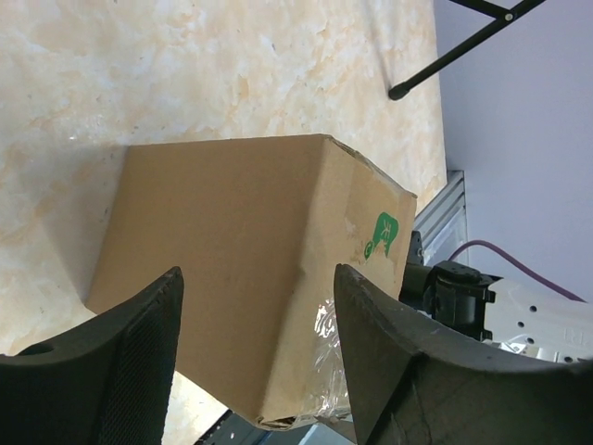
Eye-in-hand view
Input: How far must the end effector move forward until its tips are level with the box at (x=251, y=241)? (Unit: centimetres) A rough figure will do.
Output: 2 centimetres.
